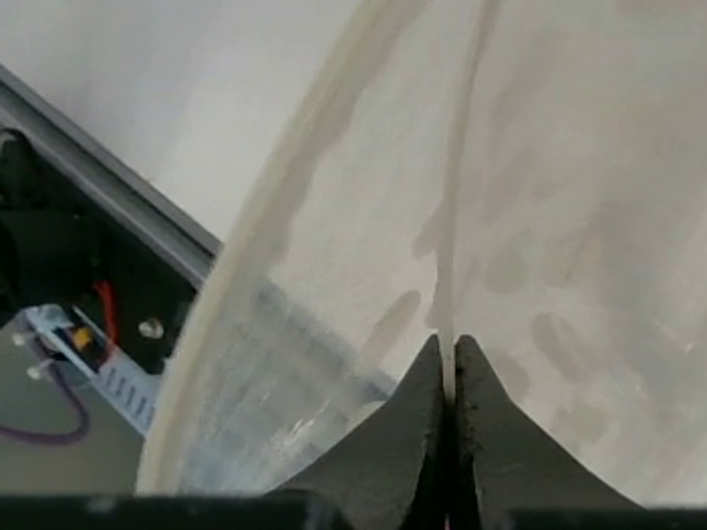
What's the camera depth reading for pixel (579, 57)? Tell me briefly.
The camera is 34.5 cm from pixel (579, 57).
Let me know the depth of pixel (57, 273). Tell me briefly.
Somewhere near 51.1 cm.
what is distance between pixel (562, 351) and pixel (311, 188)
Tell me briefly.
Approximately 16.4 cm.
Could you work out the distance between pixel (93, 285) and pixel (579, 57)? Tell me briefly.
Straight line: 34.8 cm.
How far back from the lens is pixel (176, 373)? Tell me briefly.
The camera is 50.7 cm from pixel (176, 373).
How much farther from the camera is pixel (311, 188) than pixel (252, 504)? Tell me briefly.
Depth difference is 39.8 cm.
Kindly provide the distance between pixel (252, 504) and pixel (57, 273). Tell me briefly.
Approximately 50.7 cm.
